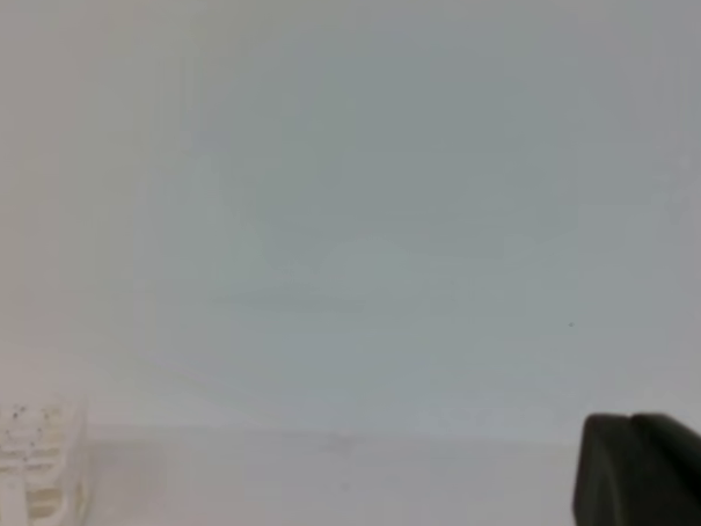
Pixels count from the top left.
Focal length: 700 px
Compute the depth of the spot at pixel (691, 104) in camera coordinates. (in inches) Approximately 19 inches.
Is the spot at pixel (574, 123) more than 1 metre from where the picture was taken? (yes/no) No.
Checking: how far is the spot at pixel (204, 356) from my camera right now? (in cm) Close to 53 centimetres.
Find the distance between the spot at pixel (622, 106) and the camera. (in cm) 48 centimetres.
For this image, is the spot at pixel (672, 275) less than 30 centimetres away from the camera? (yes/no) No.
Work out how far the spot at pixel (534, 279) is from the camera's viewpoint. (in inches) Somewhere near 20 inches.
